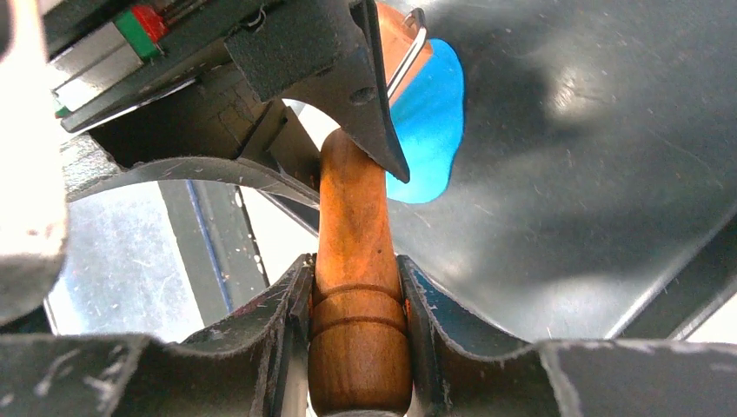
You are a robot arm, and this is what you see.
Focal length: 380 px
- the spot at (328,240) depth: 4.9 inches.
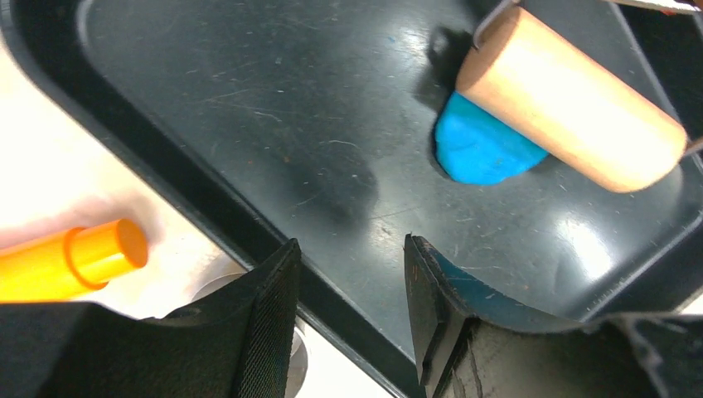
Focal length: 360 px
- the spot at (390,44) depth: 6.8 inches.
